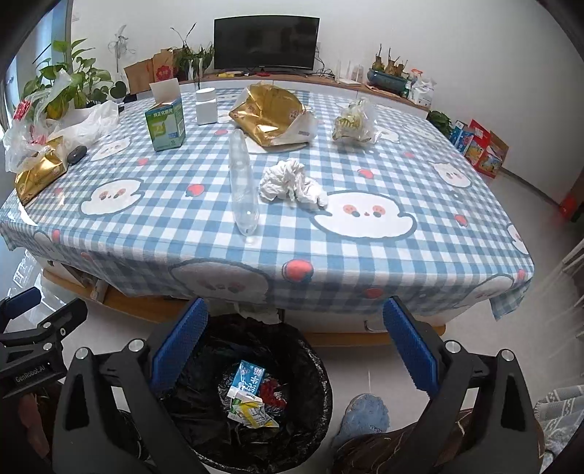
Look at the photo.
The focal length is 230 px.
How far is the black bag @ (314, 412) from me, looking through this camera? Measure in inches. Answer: The estimated depth of the black bag @ (314, 412) from the camera is 11.3 in.
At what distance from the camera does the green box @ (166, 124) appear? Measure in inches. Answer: In camera coordinates, the green box @ (166, 124) has a depth of 10.8 in.
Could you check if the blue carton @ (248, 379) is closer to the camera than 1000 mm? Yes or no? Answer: yes
